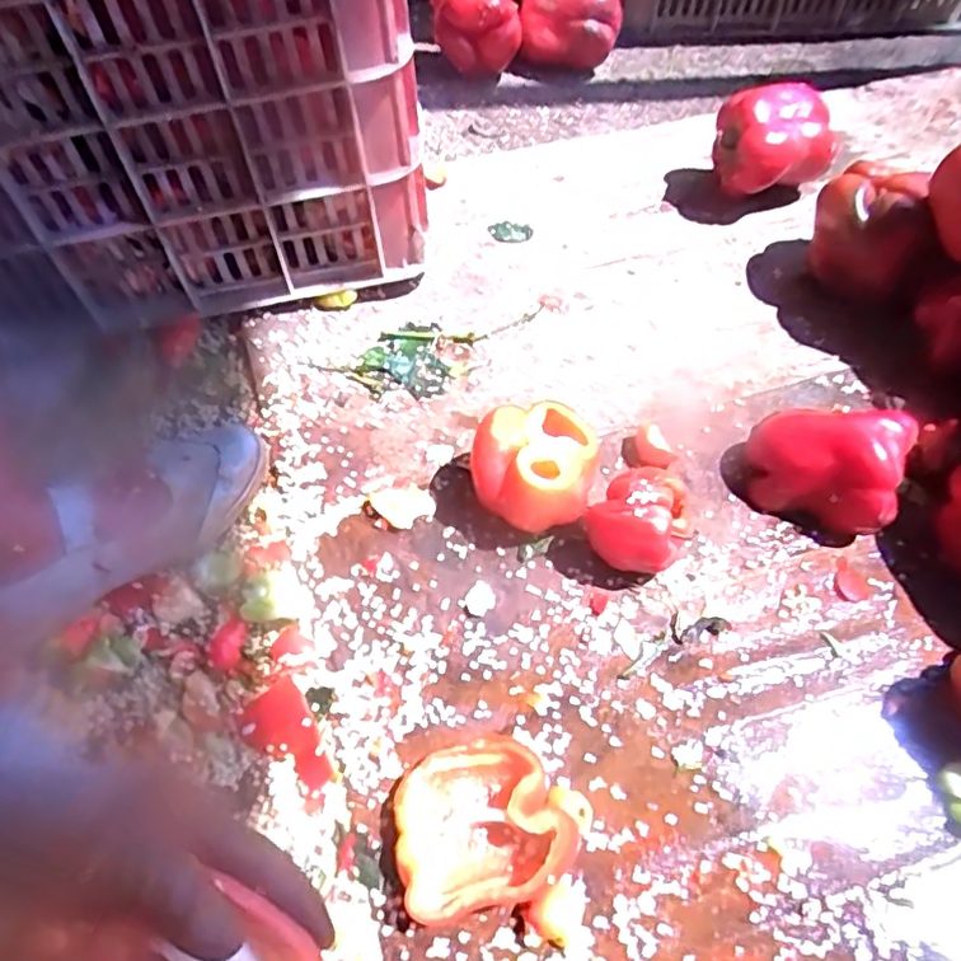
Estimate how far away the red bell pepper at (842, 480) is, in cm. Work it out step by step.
Opposite edges: (745, 442), (917, 441)
Physical span ≈ 12.4 cm
Span in the image = √((917 − 745)² + (442 − 441)²) = 172 px
Focal length ≈ 730 px
Depth = focal length × physical span ÷ span in the image = 730 × 12.4 ÷ 172 = 52.6 cm
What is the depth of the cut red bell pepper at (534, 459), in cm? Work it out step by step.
Opposite edges: (535, 403), (535, 534)
Physical span ≈ 9.4 cm
Span in the image = 534 − 403 = 131 px
Depth = focal length × physical span ÷ span in the image = 730 × 9.4 ÷ 131 = 52.4 cm
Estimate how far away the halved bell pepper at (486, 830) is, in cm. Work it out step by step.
Opposite edges: (396, 873), (579, 824)
Physical span ≈ 10.5 cm
Span in the image = √((579 − 396)² + (873 − 824)²) = 189 px
Depth = focal length × physical span ÷ span in the image = 730 × 10.5 ÷ 189 = 40.6 cm
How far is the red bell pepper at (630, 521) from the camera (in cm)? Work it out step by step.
Opposite edges: (639, 467), (639, 574)
Physical span ≈ 7.3 cm
Span in the image = 574 − 467 = 107 px
Depth = focal length × physical span ÷ span in the image = 730 × 7.3 ÷ 107 = 49.8 cm
